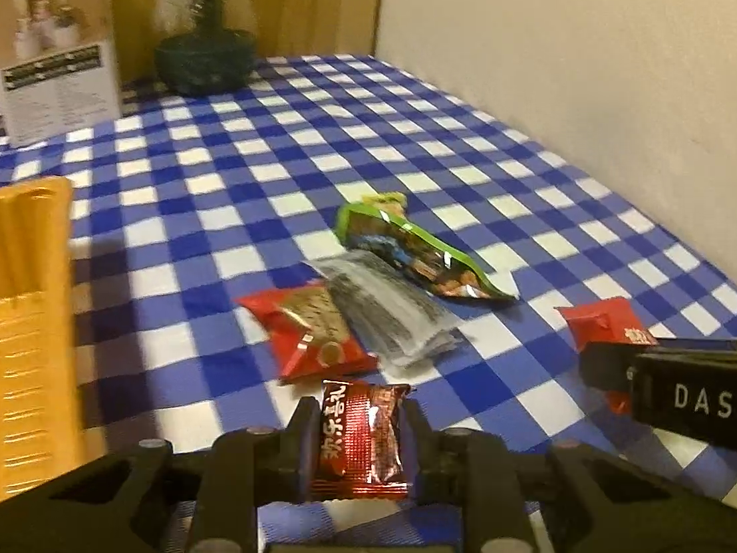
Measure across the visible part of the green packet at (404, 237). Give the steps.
Actual span ≈ 9.6 cm
Endpoints: (344, 206), (492, 282)
Span in the image = √((492 - 344)² + (282 - 206)²) = 166 px
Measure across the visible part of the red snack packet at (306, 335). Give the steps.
Actual span ≈ 3.7 cm
Endpoints: (273, 353), (341, 317)
Span in the image = √((341 - 273)² + (353 - 317)²) = 77 px
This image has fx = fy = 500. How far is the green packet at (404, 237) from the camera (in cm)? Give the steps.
Depth = focal length · actual span / span in the image = 500 · 9.6 / 166 = 28.9 cm
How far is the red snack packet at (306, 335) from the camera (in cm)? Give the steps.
Depth = focal length · actual span / span in the image = 500 · 3.7 / 77 = 24.0 cm
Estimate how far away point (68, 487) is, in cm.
7.0
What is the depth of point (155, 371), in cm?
23.2
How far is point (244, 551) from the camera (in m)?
0.060
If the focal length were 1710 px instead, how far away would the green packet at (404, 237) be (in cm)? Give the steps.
Depth = focal length · actual span / span in the image = 1710 · 9.6 / 166 = 98.9 cm
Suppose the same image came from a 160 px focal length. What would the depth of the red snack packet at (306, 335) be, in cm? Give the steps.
Depth = focal length · actual span / span in the image = 160 · 3.7 / 77 = 7.7 cm
